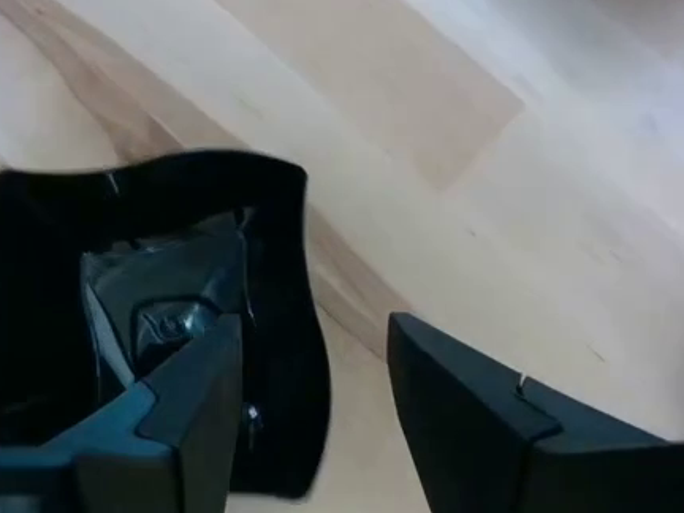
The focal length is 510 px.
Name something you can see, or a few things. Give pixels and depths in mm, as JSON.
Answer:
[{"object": "square wavy-edged plate", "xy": [140, 320], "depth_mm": 139}]

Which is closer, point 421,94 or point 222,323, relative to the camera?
point 222,323

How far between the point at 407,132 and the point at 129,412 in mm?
133

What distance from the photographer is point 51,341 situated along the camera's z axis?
0.447 ft

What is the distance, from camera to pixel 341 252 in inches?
6.44

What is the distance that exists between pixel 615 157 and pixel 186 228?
13.7cm

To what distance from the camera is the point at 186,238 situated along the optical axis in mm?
142

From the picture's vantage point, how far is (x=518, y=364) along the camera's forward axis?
0.16 meters

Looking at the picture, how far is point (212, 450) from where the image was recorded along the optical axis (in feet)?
0.25

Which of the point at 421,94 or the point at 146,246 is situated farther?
the point at 421,94

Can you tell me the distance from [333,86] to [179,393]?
0.13 m

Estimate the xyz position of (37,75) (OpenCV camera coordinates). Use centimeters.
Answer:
(-10.4, -6.2, 16.3)

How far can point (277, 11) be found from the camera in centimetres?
17.3

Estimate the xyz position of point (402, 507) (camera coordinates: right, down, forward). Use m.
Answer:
(0.017, 0.074, 0.155)

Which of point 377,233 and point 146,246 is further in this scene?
point 377,233

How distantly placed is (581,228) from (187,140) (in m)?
0.13

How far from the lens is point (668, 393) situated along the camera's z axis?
0.545 feet

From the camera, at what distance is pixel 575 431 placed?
0.06 m
